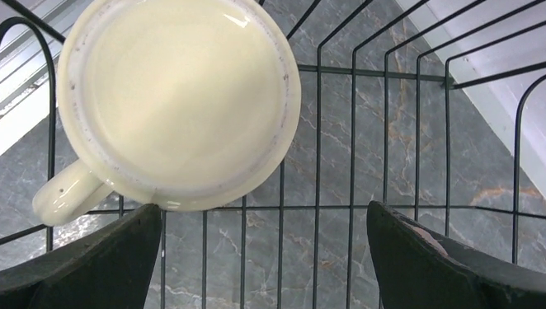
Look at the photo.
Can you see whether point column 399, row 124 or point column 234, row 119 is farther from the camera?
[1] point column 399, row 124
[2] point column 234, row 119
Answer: 1
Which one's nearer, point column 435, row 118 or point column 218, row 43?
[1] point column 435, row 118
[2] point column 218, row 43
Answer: 2
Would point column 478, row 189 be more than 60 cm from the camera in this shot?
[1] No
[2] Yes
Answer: 1
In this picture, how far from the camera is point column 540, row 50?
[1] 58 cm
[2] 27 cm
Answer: 2
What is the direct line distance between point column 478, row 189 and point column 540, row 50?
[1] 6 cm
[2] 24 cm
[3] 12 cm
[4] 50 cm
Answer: 3
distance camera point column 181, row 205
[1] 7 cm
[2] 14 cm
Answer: 2
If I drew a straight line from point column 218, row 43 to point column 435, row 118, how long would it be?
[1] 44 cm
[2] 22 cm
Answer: 2
